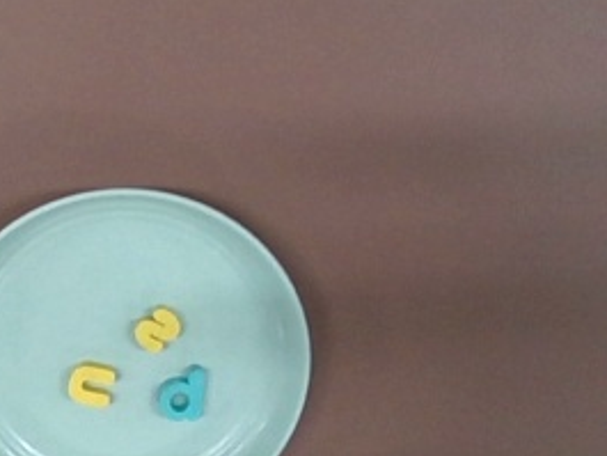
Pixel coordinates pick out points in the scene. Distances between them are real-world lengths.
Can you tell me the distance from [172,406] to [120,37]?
0.203m

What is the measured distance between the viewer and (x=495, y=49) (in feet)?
1.588

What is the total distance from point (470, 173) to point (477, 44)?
6.8cm

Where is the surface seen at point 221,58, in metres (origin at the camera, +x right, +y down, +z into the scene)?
(-0.043, -0.087, 0.457)

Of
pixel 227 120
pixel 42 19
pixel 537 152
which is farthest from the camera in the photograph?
pixel 537 152

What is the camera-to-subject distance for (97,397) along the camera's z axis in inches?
18.85

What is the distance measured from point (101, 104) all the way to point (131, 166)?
0.036 meters

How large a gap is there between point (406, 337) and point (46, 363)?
0.667ft

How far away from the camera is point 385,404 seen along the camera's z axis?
0.525 meters

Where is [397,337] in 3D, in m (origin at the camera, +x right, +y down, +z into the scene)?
(0.052, 0.063, 0.516)

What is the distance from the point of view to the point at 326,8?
46.1 centimetres

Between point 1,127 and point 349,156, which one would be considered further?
point 349,156

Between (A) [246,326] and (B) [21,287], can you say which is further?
(A) [246,326]

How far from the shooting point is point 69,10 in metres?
0.436

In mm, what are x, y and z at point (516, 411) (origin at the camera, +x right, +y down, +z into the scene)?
(123, 108, 542)

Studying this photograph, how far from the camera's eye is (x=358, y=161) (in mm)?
485

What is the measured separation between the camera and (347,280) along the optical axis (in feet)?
1.644

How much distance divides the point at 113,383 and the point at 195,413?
0.049 m

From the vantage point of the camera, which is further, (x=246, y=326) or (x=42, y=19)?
(x=246, y=326)

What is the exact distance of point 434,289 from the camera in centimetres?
51.3

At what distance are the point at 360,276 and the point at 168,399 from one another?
127 millimetres

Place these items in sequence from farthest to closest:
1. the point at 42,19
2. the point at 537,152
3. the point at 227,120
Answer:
1. the point at 537,152
2. the point at 227,120
3. the point at 42,19

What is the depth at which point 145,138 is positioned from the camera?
0.460 meters
